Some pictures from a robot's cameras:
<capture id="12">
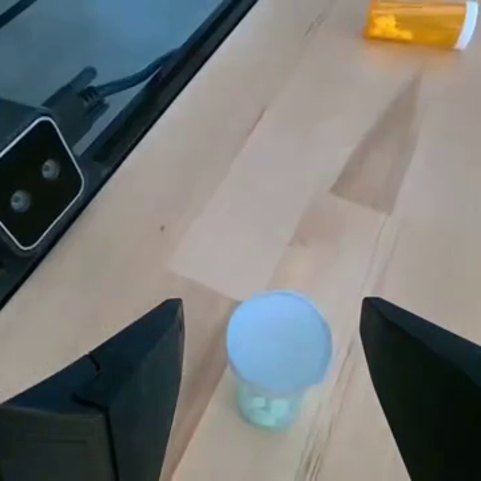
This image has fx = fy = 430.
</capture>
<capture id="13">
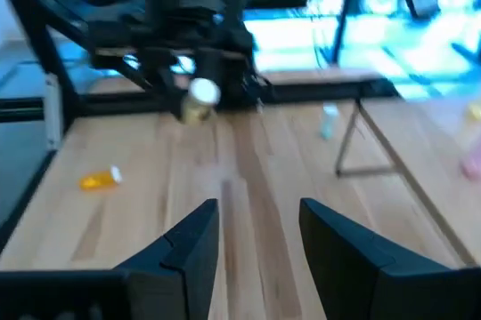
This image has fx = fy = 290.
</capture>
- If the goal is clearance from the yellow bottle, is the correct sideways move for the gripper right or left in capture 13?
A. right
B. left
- A
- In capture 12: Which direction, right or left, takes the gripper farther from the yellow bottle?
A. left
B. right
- A
